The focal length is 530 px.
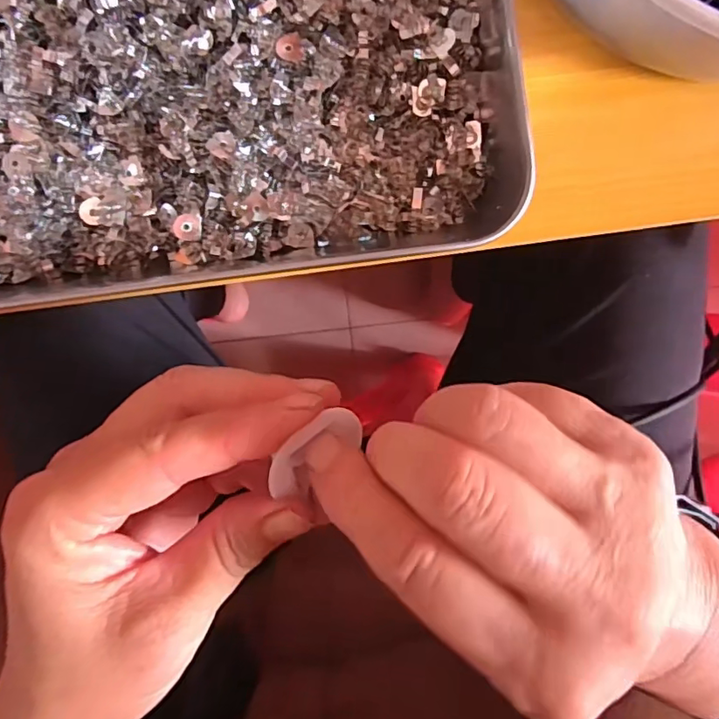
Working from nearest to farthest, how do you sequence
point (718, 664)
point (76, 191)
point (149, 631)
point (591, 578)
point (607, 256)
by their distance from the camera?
point (591, 578) < point (149, 631) < point (718, 664) < point (76, 191) < point (607, 256)

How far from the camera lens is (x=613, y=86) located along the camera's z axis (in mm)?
233

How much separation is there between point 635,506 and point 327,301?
0.639 meters

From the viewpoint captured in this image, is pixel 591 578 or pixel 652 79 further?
pixel 652 79

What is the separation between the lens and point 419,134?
224mm

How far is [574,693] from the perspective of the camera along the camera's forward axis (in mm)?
126

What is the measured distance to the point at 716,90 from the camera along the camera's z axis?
229 mm

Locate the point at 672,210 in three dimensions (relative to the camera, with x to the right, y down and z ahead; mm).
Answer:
(146, -72, 243)

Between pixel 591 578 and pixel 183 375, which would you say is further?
pixel 183 375

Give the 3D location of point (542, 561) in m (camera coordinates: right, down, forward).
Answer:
(0.039, 0.041, 0.123)

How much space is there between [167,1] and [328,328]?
1.848 ft

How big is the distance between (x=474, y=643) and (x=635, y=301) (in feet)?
0.848

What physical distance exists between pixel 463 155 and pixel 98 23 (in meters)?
0.164

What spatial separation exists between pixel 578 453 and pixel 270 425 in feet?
0.257

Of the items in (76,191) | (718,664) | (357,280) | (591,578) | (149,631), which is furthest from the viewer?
(357,280)

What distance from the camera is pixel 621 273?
12.61 inches

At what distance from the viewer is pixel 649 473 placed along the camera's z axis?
0.454ft

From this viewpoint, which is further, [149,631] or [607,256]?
[607,256]

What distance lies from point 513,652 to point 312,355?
643 mm

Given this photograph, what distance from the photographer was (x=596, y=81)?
0.233 metres

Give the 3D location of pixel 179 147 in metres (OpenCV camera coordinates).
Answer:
(-0.078, -0.093, 0.218)

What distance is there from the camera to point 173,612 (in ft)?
0.515

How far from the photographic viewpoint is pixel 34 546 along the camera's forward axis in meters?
0.148
